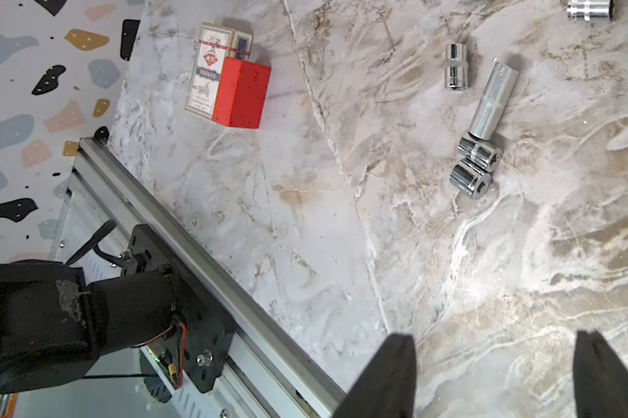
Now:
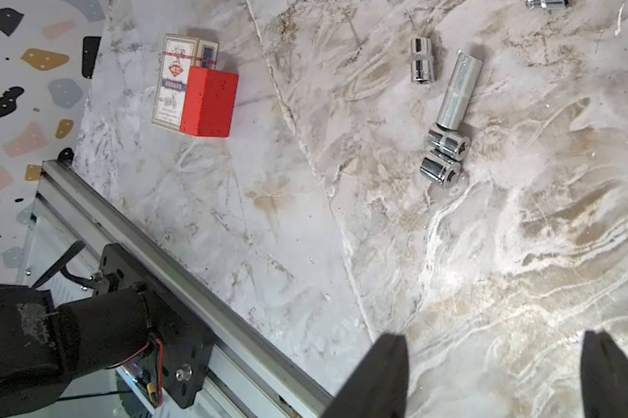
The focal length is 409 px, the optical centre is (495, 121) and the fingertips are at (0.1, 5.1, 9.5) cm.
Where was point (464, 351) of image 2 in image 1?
[484, 366]
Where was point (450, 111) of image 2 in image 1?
[483, 120]
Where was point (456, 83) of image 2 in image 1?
[490, 93]
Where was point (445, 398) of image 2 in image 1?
[463, 412]
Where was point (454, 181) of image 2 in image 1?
[483, 192]
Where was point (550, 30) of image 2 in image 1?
[592, 44]
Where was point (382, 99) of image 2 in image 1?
[414, 102]
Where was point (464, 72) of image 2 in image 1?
[499, 81]
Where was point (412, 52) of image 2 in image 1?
[447, 57]
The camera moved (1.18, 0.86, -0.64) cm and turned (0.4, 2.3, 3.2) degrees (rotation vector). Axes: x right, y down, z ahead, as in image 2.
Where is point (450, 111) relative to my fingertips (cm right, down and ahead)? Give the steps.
Same point in image 1: (483, 120)
Lens distortion: small
Corrected for the turn = (483, 120) rotated by (-0.4, -2.3, -3.2) degrees = (467, 124)
Shift in x = 467 - 450 = 17 px
Pixels from centre = 467 - 495 = -28 px
Depth = (focal length * move right - pixels from centre * move ahead) / shift = (409 * 1.18 - (-28) * (-0.64)) / 17 = (482.62 - 17.92) / 17 = 464.7 / 17 = 27.3 cm
Right of the camera = (x - centre x) * depth / focal length = (450 - 495) * 27.3 / 409 = -3.0 cm
Down from the camera = (y - centre y) * depth / focal length = (111 - 121) * 27.3 / 409 = -0.7 cm
From the fingertips = (right, down, depth) - fingertips = (-3.0, -0.7, 27.3) - (0.1, 5.1, 9.5) = (-3.1, -5.8, 17.8) cm
If I closed now, would that point be between the fingertips? no
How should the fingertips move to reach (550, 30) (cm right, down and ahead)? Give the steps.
Same point in image 1: (592, 44)
Lens distortion: small
Corrected for the turn = (592, 44) rotated by (-0.4, -2.3, -3.2) degrees = (570, 43)
Shift in x = 570 - 550 = 20 px
Pixels from centre = 570 - 495 = 75 px
Depth = (focal length * move right - pixels from centre * move ahead) / shift = (409 * 1.18 - 75 * (-0.64)) / 20 = (482.62 - (-48)) / 20 = 530.62 / 20 = 26.5 cm
Right of the camera ~ 3.6 cm
Down from the camera ~ -5.5 cm
From the fingertips = (right, down, depth) - fingertips = (3.6, -5.5, 26.5) - (0.1, 5.1, 9.5) = (3.5, -10.6, 17.0) cm
If I closed now, would that point be between the fingertips? no
